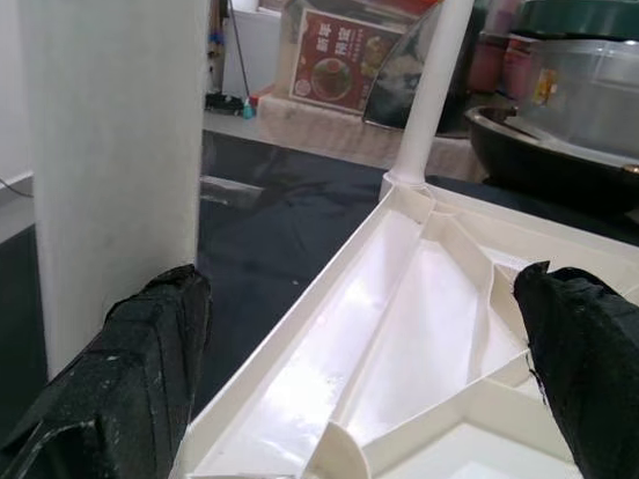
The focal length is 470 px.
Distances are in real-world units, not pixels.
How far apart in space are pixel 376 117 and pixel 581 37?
0.415 m

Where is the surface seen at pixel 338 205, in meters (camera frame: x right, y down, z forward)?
(0.023, -0.040, 0.546)

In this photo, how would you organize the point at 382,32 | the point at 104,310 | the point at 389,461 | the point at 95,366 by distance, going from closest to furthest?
the point at 95,366, the point at 104,310, the point at 389,461, the point at 382,32

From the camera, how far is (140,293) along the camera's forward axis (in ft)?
0.278

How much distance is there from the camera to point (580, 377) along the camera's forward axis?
3.08 inches

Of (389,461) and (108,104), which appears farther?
(389,461)

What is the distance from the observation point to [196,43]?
0.269 ft

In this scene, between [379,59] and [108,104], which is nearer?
[108,104]

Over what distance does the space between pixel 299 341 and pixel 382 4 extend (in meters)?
0.860

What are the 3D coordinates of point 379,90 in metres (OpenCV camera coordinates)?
(0.127, -0.312, 0.980)

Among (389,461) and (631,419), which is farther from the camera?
(389,461)

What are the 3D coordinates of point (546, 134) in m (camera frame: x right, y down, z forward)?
(0.347, -0.159, 0.705)

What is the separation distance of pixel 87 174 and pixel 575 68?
74.8 centimetres

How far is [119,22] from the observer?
74mm

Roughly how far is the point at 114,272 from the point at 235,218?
1.264ft

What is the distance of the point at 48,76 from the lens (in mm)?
77

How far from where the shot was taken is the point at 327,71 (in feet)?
3.290

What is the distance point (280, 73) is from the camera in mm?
1052

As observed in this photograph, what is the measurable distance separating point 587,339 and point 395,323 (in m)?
0.264

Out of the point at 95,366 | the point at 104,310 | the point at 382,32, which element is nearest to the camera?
the point at 95,366

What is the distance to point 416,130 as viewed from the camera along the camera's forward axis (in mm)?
550

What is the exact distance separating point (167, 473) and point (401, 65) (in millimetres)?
989

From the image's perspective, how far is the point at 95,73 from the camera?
0.077 m
